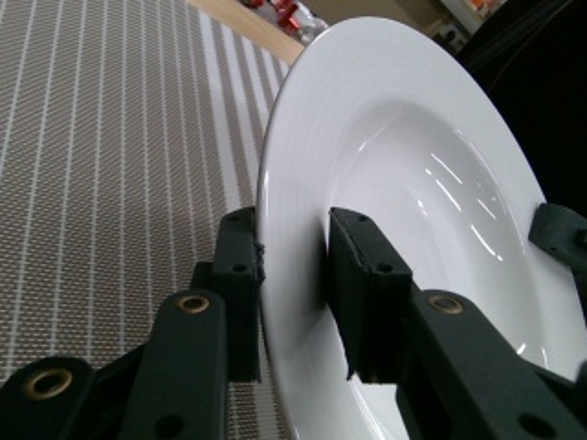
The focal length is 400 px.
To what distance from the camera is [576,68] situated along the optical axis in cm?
119.4

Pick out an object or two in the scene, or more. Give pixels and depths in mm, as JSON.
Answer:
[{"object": "plate", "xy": [419, 138], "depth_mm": 186}]

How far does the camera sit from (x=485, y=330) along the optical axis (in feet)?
0.217

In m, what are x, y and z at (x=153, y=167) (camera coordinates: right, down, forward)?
(-0.075, -0.028, 0.207)

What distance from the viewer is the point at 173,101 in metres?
0.245

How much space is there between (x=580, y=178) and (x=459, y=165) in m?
1.236

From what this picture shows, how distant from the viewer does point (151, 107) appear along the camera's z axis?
228mm

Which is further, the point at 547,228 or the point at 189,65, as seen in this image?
the point at 189,65

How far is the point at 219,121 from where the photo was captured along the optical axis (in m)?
0.268

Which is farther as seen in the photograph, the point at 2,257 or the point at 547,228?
the point at 547,228

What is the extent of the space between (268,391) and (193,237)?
85mm

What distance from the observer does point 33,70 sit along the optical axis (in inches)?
7.19

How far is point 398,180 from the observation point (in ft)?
0.600

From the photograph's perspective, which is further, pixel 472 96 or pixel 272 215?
pixel 472 96

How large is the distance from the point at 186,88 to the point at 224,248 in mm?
208

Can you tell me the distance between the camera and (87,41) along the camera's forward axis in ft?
0.711

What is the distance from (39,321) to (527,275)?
0.708ft

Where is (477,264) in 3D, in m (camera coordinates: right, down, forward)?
(0.089, 0.022, 0.202)
